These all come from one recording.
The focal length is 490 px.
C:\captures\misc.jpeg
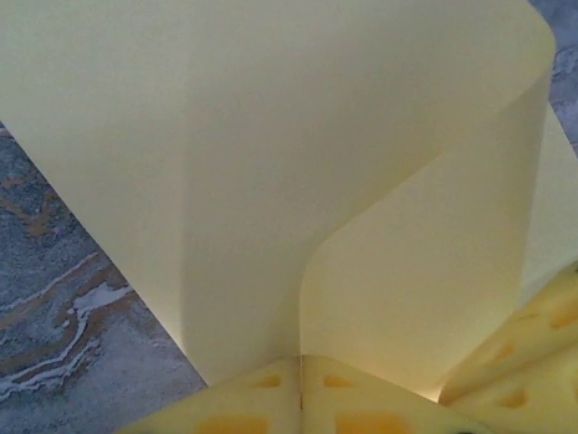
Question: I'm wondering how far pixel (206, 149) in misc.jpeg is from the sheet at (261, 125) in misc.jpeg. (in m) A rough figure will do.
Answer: Around 0.01 meters, point to point.

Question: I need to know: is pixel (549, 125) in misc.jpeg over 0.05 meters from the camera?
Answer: yes

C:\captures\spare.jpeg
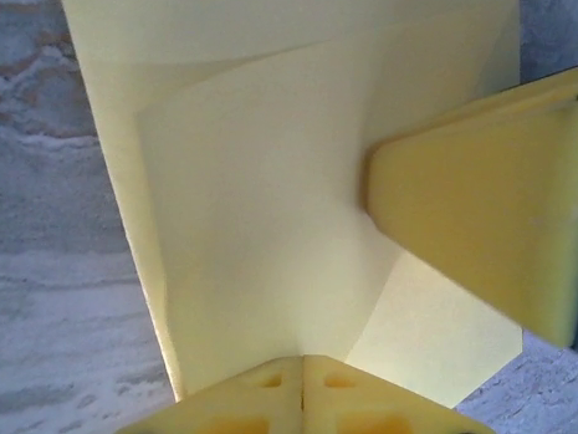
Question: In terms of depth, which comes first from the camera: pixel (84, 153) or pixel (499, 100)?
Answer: Pixel (84, 153), I think.

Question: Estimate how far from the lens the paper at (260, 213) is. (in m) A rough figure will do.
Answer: 0.08 meters from the camera.

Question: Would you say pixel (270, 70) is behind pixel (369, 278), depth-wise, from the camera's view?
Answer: no

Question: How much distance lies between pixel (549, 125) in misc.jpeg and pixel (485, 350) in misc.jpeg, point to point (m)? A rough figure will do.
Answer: Best guess: 0.06 meters.

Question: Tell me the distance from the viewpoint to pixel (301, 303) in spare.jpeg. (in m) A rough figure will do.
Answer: 0.09 meters or so.

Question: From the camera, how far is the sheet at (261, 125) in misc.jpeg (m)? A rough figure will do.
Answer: That's 0.09 meters.

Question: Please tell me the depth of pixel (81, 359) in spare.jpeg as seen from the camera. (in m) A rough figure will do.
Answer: About 0.07 meters from the camera.

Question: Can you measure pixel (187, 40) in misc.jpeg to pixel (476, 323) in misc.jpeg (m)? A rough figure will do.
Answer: roughly 0.08 meters

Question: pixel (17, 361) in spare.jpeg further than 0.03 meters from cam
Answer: yes

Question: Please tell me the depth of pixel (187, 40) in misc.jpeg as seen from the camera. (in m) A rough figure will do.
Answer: Roughly 0.09 meters.

